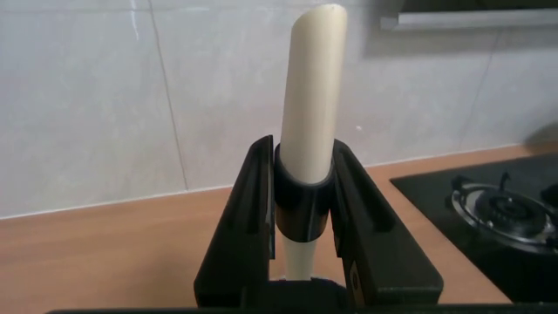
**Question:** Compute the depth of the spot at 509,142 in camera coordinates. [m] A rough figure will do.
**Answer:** 0.94 meters

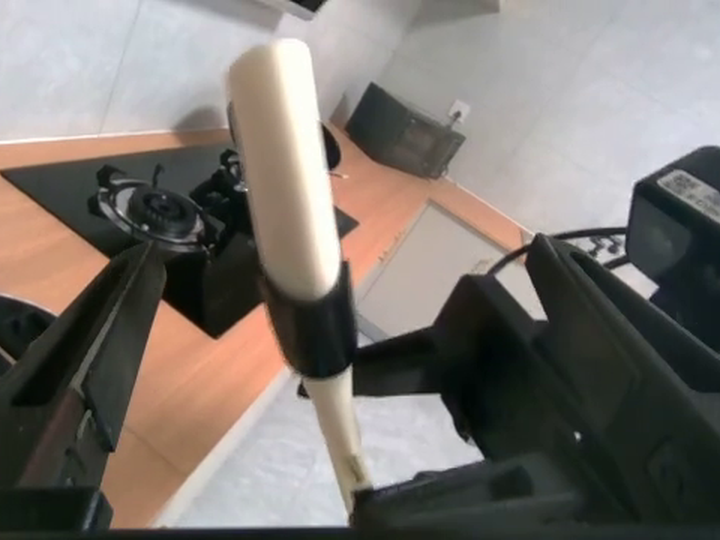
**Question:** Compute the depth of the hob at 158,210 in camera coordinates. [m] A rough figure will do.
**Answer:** 0.67 meters

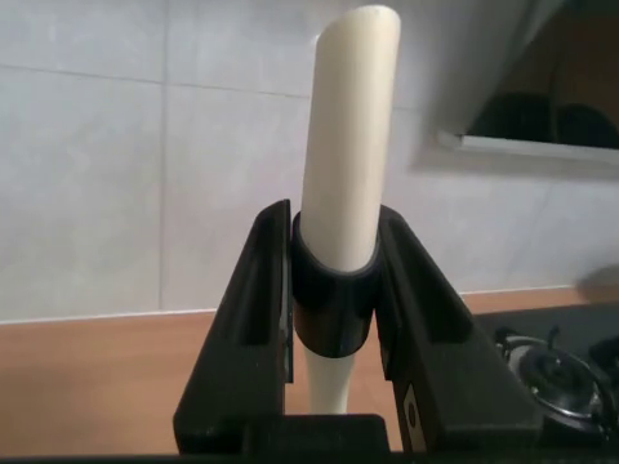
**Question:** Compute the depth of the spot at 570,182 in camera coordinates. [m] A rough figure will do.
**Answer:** 0.98 meters

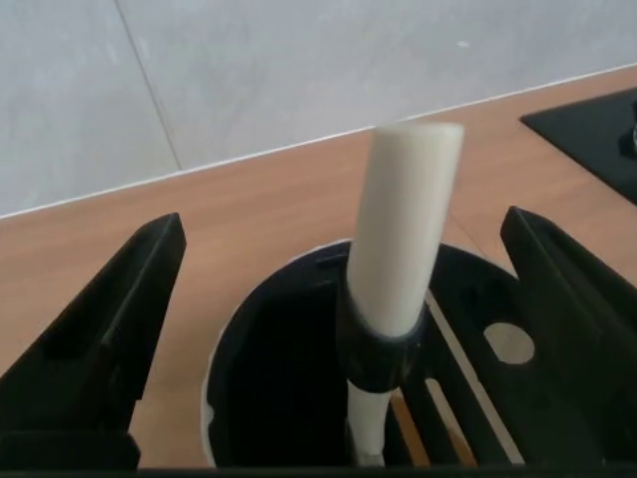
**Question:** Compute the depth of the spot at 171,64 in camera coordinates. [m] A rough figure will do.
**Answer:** 0.56 meters

